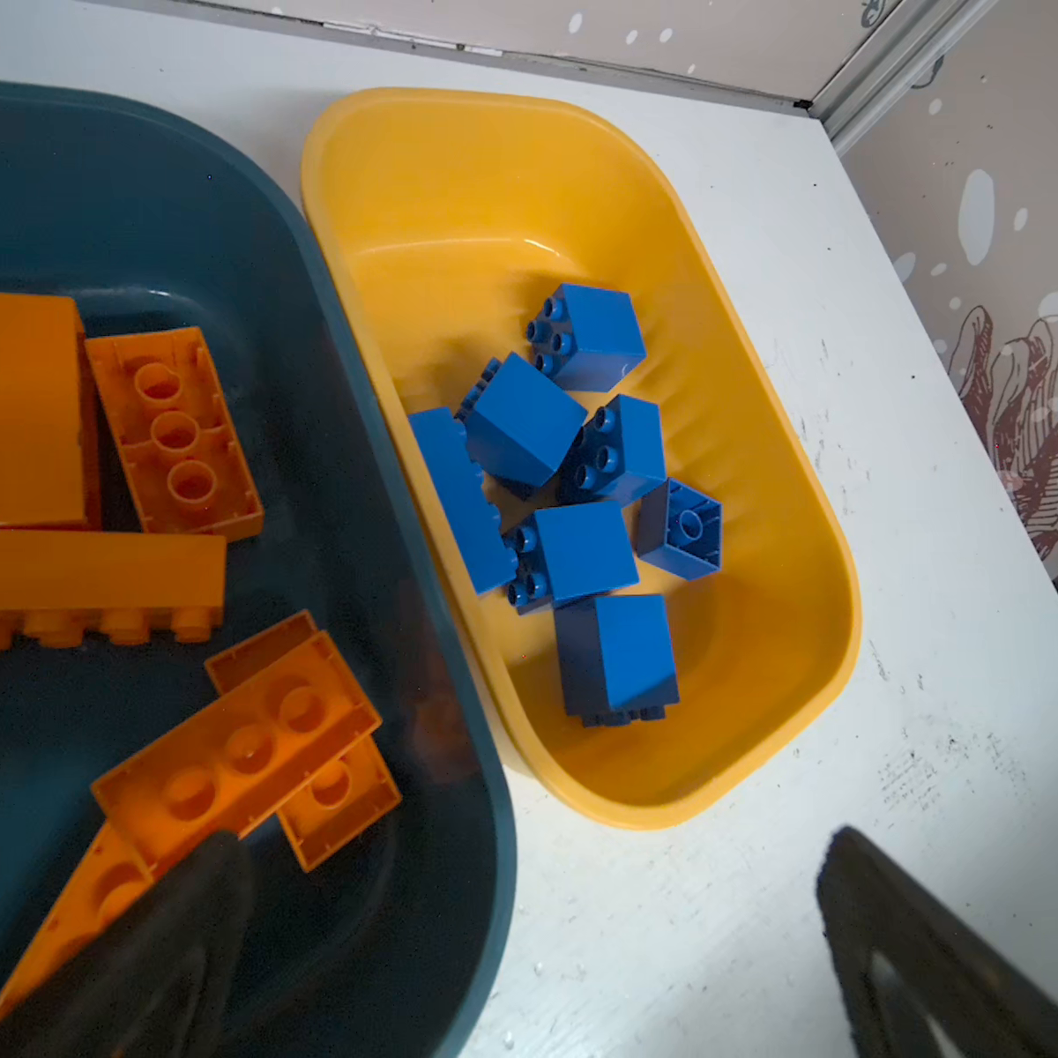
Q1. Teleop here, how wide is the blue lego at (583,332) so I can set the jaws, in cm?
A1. 5.2 centimetres

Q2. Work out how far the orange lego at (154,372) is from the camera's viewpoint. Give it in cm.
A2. 18.5 centimetres

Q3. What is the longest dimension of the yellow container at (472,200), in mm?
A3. 244 millimetres

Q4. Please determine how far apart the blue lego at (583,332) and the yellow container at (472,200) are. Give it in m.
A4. 0.075 metres

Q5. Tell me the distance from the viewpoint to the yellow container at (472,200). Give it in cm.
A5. 26.2 centimetres

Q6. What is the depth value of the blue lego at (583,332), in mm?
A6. 254 millimetres

